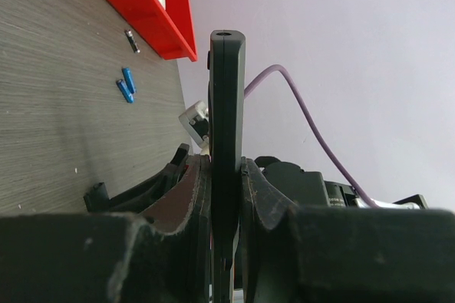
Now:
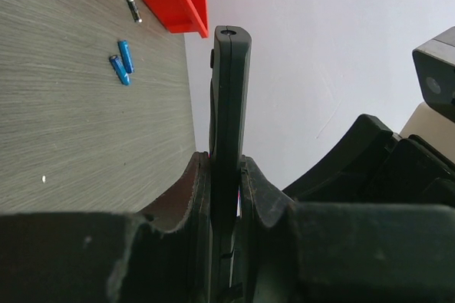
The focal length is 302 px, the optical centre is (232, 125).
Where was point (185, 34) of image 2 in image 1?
[177, 60]
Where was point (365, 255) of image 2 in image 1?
on the gripper
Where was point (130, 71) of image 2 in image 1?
[133, 92]
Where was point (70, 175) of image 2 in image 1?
[93, 170]
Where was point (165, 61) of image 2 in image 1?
[161, 84]
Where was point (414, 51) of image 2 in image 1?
moved
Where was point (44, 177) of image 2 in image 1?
[75, 169]
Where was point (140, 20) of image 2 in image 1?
[138, 51]
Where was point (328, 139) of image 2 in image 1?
[314, 143]
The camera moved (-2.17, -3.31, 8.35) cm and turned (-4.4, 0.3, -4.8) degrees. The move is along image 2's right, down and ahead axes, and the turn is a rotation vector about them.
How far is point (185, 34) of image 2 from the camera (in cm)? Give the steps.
In image 1: (177, 60)
Lens distortion: small
With the camera's turn undone = (177, 60) rotated by (4.4, -0.3, 4.8) degrees = (181, 31)
Parallax in x = 181 − 185 = -4 px, too small to triangulate
Estimated depth ≈ 75.1 cm
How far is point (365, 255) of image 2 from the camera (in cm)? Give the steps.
In image 1: it moves with the camera, so can't triangulate
Estimated depth ≈ 3.1 cm
